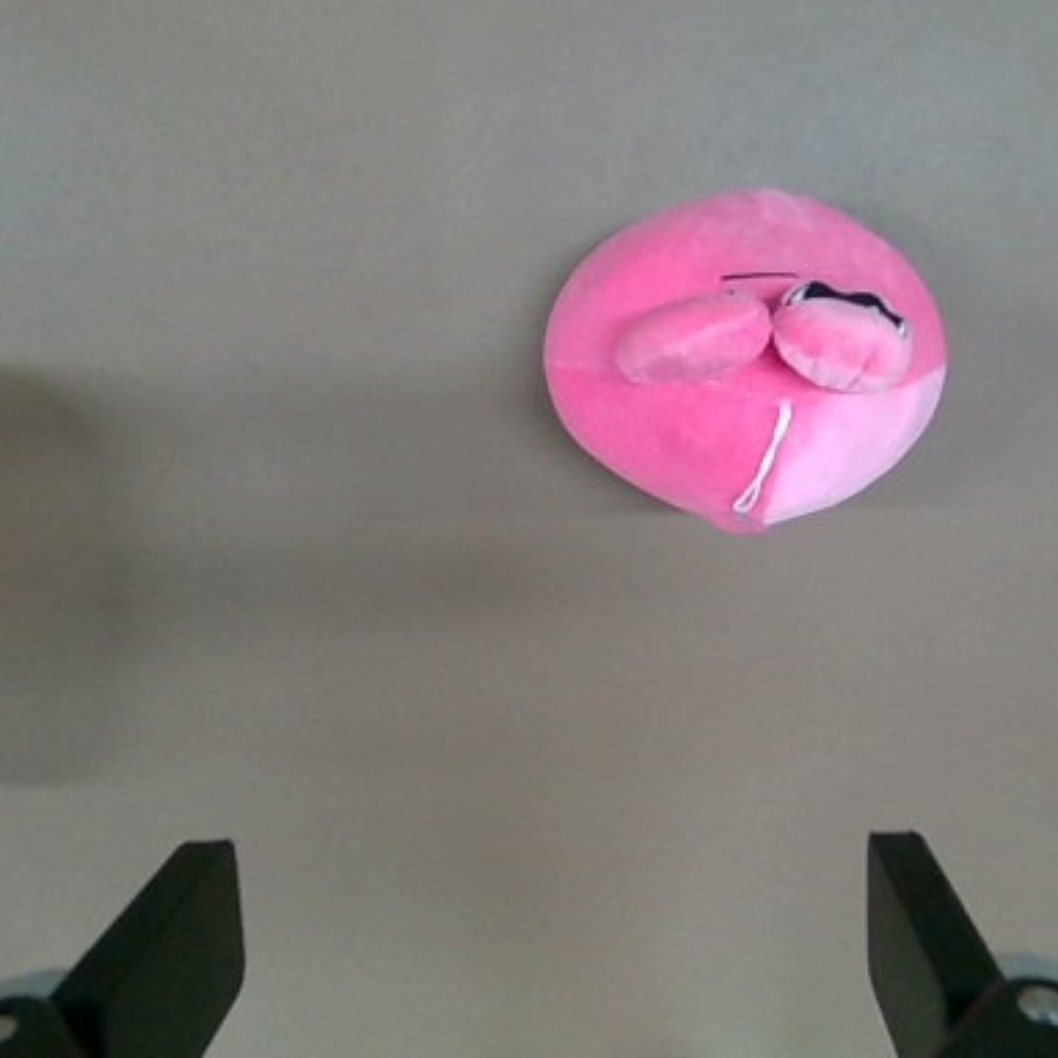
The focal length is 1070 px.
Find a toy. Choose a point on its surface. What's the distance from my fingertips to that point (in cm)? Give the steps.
Where the fingertips would meet: pixel (556, 855), depth ≈ 16.4 cm
Toy: pixel (737, 348), depth ≈ 40.5 cm
Ahead = object depth − fingertip depth = 40.5 − 16.4 = 24.1 cm
Right of the fingertips ≈ 5.3 cm
Down from the fingertips ≈ -10.5 cm
Distance = √(ahead² + right² + down²) = √(24.1² + 5.3² + (-10.5)²) = 26.8 cm
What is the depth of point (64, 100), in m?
0.562
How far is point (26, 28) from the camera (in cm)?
55.5
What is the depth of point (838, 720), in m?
0.627
